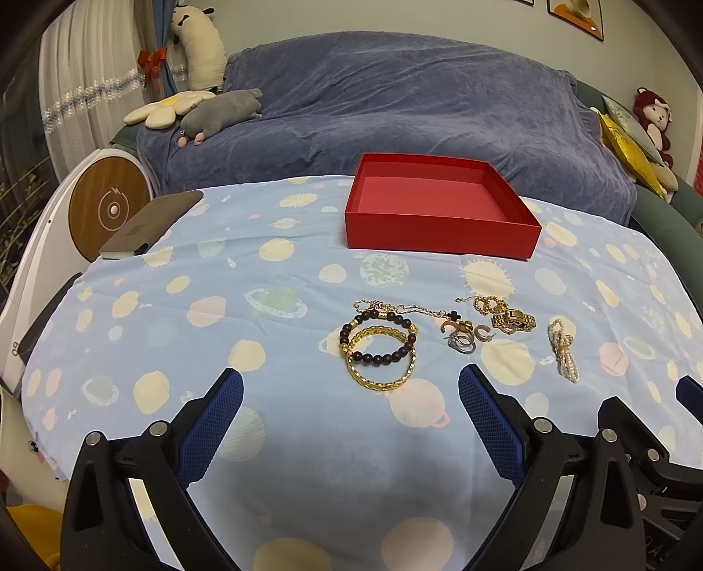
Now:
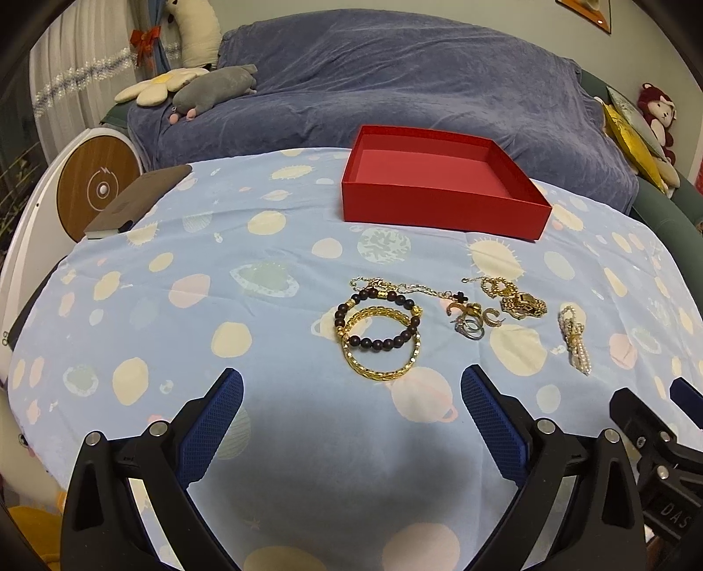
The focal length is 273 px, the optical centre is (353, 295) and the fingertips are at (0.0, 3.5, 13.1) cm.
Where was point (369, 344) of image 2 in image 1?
[370, 359]
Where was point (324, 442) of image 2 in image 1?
[329, 445]
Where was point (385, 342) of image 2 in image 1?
[385, 357]
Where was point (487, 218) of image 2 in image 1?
[481, 241]
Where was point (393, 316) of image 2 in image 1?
[392, 334]
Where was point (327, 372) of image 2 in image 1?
[333, 384]
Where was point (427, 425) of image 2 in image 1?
[422, 430]
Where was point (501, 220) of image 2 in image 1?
[494, 242]
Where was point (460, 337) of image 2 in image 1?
[453, 352]
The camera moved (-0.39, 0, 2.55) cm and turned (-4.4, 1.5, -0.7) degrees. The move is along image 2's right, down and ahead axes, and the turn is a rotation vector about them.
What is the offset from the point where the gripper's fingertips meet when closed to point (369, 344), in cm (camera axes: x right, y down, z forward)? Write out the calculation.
Same point in image 1: (370, 359)
Lens distortion: small
With the camera's turn undone = (370, 359) rotated by (4.4, -1.5, 0.7) degrees = (362, 337)
Shift in x = 362 − 369 = -7 px, too small to triangulate
Depth ≈ 19.3 cm
Right of the camera = (x − centre x) × depth ÷ focal length = (369 − 353) × 19.3 ÷ 273 = 1.1 cm
Down from the camera = (y − centre y) × depth ÷ focal length = (344 − 295) × 19.3 ÷ 273 = 3.5 cm
Offset = (right, down, depth) − fingertips = (1.1, 3.5, 19.3) − (0.0, 3.5, 13.1) = (1.1, 0.0, 6.2) cm
Between the fingers? no
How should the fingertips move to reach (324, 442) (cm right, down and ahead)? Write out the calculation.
Same point in image 1: (329, 445)
Lens distortion: too large to triangulate
Depth ≈ 15.1 cm
Right of the camera ≈ -1.8 cm
Down from the camera ≈ 9.1 cm
Offset = (right, down, depth) − fingertips = (-1.8, 9.1, 15.1) − (0.0, 3.5, 13.1) = (-1.8, 5.6, 2.0) cm
Between the fingers? no
